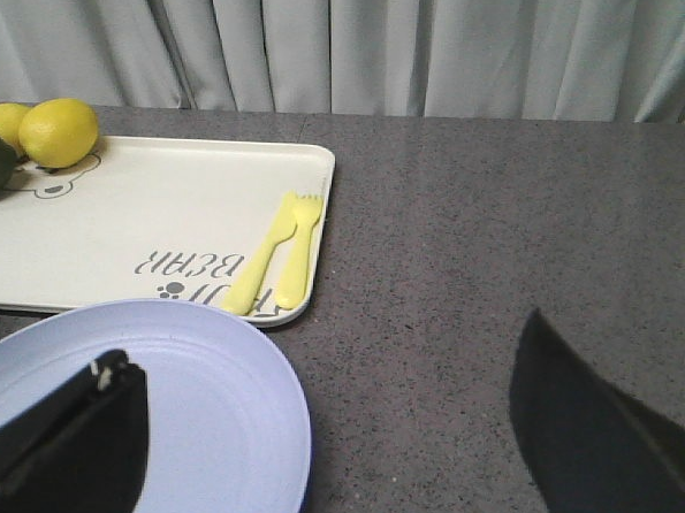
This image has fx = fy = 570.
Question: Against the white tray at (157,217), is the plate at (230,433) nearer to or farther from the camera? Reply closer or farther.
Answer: Closer.

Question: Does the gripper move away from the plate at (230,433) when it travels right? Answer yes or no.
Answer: Yes.

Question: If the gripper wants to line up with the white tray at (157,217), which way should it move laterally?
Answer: Left.

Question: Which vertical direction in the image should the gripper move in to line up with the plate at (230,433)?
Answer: Down.

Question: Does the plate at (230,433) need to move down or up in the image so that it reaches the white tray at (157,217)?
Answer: Up.

